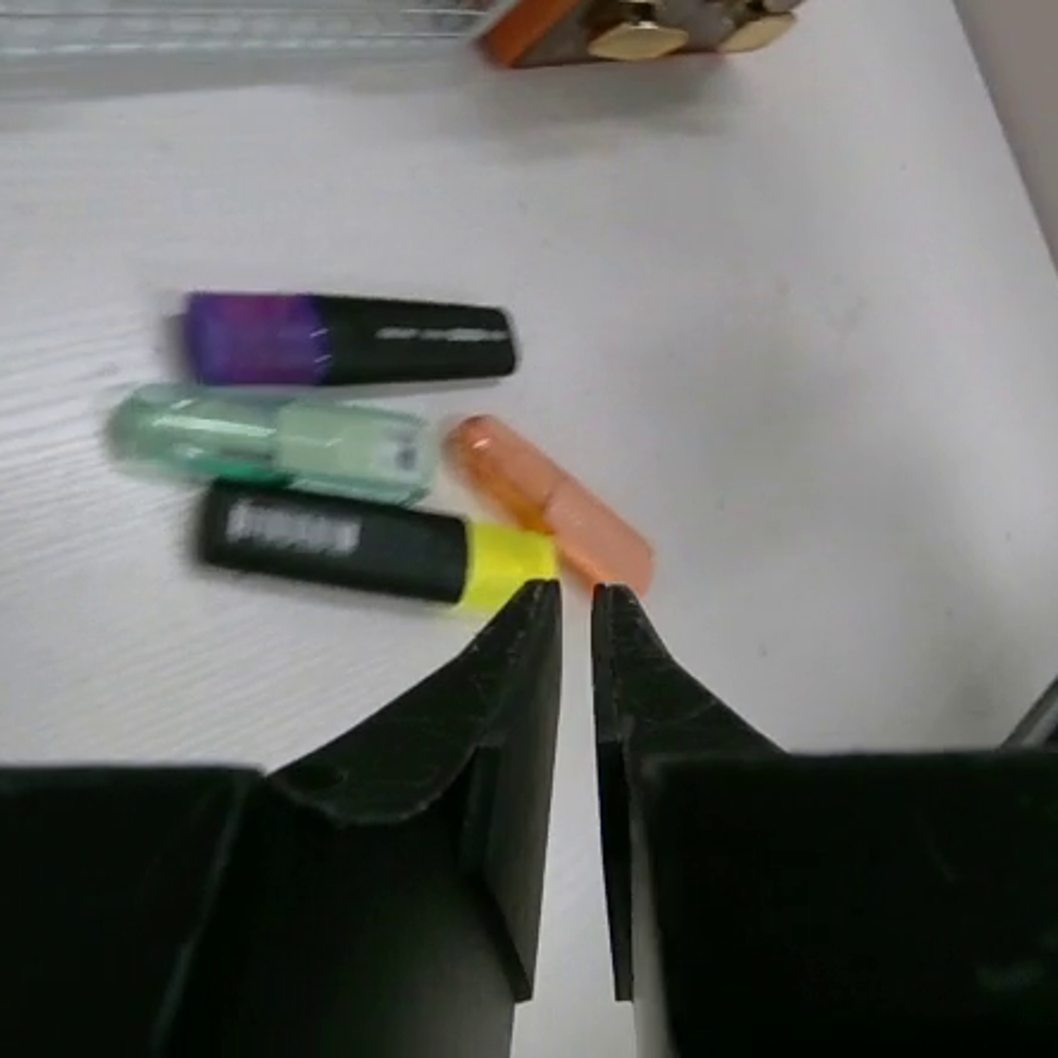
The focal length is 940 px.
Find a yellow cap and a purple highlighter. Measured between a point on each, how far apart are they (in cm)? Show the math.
Yellow cap: at (508, 558), depth: about 28.4 cm
Purple highlighter: at (275, 341), depth: about 25.1 cm
Gap across the image: about 8.5 cm
Depth gap = 28.4 - 25.1 = 3.3 cm
Distance = sqrt(gap across the image^2 + depth gap^2) = sqrt(8.5^2 + 3.3^2) = 9.1 cm
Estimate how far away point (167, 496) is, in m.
0.24
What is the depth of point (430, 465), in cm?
28.3
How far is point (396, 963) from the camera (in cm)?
5.8
